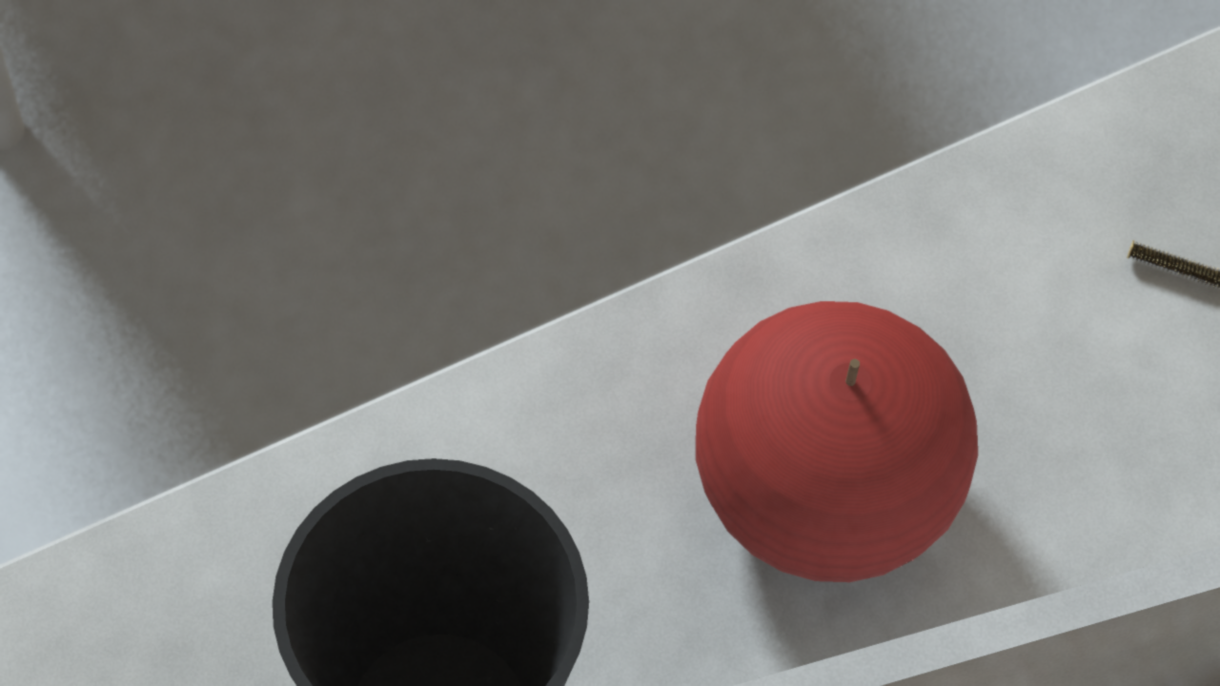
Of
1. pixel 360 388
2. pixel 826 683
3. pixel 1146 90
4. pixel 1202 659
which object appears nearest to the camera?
pixel 826 683

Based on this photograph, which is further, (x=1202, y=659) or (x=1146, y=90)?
(x=1146, y=90)

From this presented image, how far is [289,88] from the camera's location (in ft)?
5.367

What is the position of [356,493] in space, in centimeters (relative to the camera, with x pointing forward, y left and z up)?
(65.4, 6.1, -3.6)

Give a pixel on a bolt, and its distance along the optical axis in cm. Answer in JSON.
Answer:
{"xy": [1174, 264], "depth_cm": 78.0}

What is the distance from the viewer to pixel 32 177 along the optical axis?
5.250 ft

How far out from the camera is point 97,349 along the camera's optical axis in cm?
154.8

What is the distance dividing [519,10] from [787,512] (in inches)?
40.01

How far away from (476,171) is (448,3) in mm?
124

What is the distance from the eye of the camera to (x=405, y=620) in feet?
2.334

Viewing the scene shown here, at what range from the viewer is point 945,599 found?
28.93 inches

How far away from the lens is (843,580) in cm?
71.1

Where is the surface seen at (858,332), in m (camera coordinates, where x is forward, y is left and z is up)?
(0.696, -0.064, 0.003)

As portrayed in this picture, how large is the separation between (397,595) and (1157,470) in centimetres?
21.8

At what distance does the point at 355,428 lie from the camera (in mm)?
753

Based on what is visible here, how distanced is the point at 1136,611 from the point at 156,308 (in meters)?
1.033

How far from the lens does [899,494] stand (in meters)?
0.685

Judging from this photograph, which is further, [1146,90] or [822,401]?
[1146,90]
